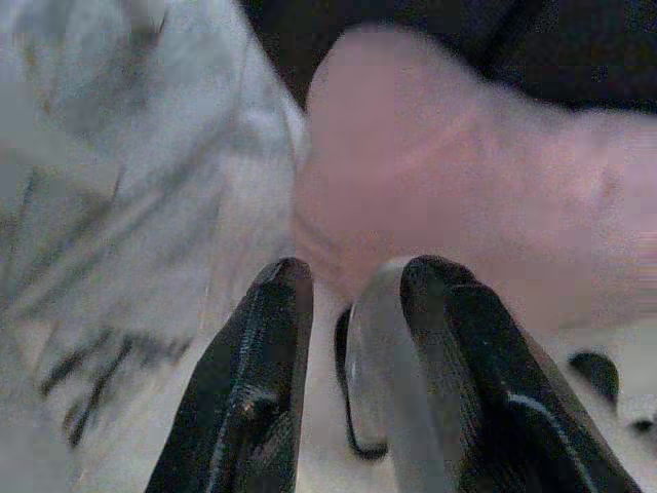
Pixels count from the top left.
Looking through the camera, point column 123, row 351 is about 0.594 metres away.
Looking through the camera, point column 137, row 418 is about 0.577 metres away.
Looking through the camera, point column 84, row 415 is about 0.579 metres away.
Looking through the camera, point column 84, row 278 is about 0.617 metres away.
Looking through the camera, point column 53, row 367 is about 0.593 metres away.
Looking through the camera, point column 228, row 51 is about 0.696 metres away.
